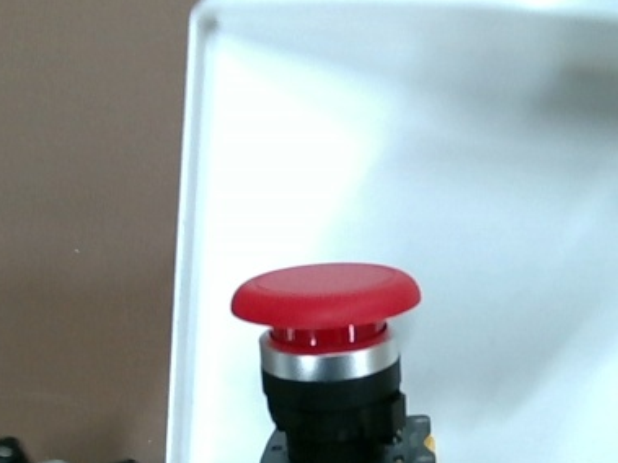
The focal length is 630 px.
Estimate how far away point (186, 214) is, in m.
0.257
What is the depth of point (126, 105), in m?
0.323
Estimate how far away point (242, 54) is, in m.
0.241
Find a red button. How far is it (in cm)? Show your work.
Location: (323, 308)
Edge pixels: (235, 313), (418, 303)
Apparent size = √((418 - 235)² + (313 - 303)²) = 183 px
Actual size ≈ 3.9 cm
Depth = focal length · actual size / apparent size = 630 · 3.9 / 183 = 13.4 cm
